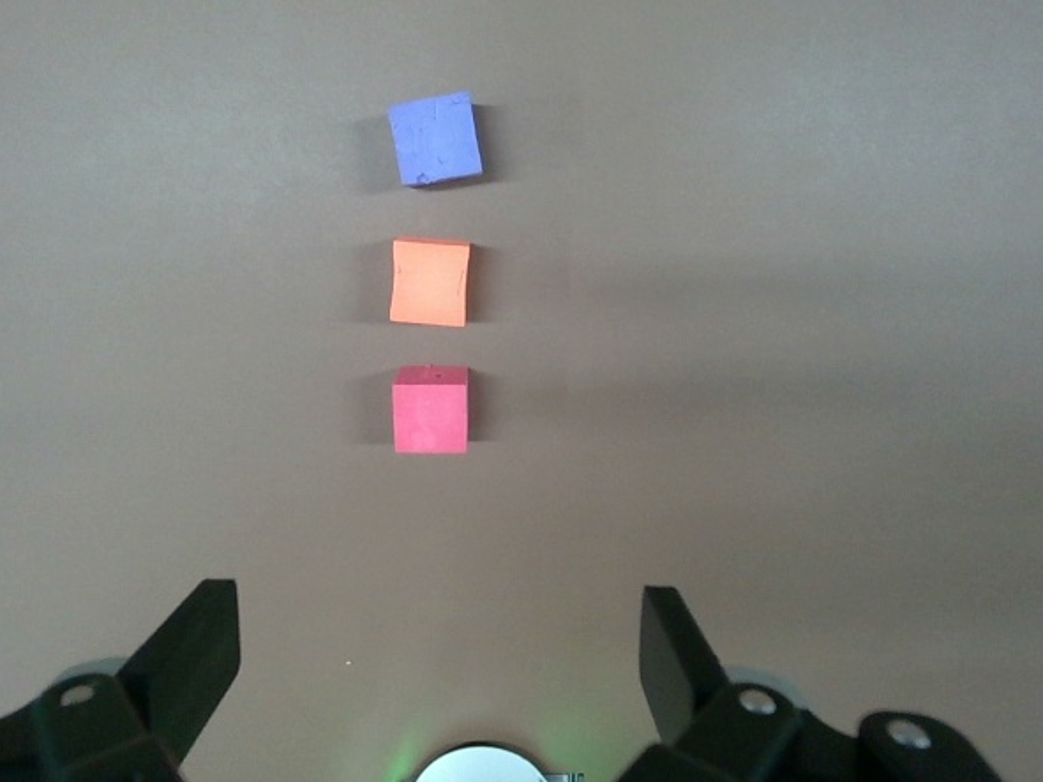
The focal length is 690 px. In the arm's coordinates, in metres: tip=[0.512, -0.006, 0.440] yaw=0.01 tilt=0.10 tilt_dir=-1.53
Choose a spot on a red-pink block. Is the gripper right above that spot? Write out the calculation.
Red-pink block: at (429, 394)
Where the gripper would land: (470, 339)
Offset right in the image ≈ -0.032 m
Offset up in the image ≈ -0.036 m
Image right, in the arm's axes = (cos(yaw), sin(yaw)) = (cos(0.01), sin(0.01)) = (1.000, 0.010)
Image up, in the arm's axes = (-sin(yaw), cos(yaw)) = (-0.010, 1.000)
Move = offset right × image right + offset up × image up = -0.032 × (1.000, 0.010) + (-0.036) × (-0.010, 1.000) = (-0.032, -0.036) m
New position = tip + move = (0.512, -0.006) + (-0.032, -0.036) = (0.480, -0.042) m
Distance to move = √((-0.032)² + (-0.036)²) = 0.048 m
Lined up (within 0.02 m)? 0.048 ≥ 0.02, so no
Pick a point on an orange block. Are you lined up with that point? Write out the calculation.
Orange block: at (429, 269)
Where the gripper would land: (470, 339)
Offset right in the image ≈ -0.028 m
Offset up in the image ≈ 0.064 m
Image right, in the arm's axes = (cos(yaw), sin(yaw)) = (cos(0.01), sin(0.01)) = (1.000, 0.010)
Image up, in the arm's axes = (-sin(yaw), cos(yaw)) = (-0.010, 1.000)
Move = offset right × image right + offset up × image up = -0.028 × (1.000, 0.010) + 0.064 × (-0.010, 1.000) = (-0.029, 0.064) m
New position = tip + move = (0.512, -0.006) + (-0.029, 0.064) = (0.483, 0.058) m
Distance to move = √((-0.029)² + 0.064²) = 0.070 m
Lined up (within 0.02 m)? 0.070 ≥ 0.02, so no
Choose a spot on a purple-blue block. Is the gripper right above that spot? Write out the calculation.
Purple-blue block: at (433, 129)
Where the gripper would land: (470, 339)
Offset right in the image ≈ -0.022 m
Offset up in the image ≈ 0.167 m
Image right, in the arm's axes = (cos(yaw), sin(yaw)) = (cos(0.01), sin(0.01)) = (1.000, 0.010)
Image up, in the arm's axes = (-sin(yaw), cos(yaw)) = (-0.010, 1.000)
Move = offset right × image right + offset up × image up = -0.022 × (1.000, 0.010) + 0.167 × (-0.010, 1.000) = (-0.024, 0.167) m
New position = tip + move = (0.512, -0.006) + (-0.024, 0.167) = (0.488, 0.161) m
Distance to move = √((-0.024)² + 0.167²) = 0.169 m
Lined up (within 0.02 m)? 0.169 ≥ 0.02, so no
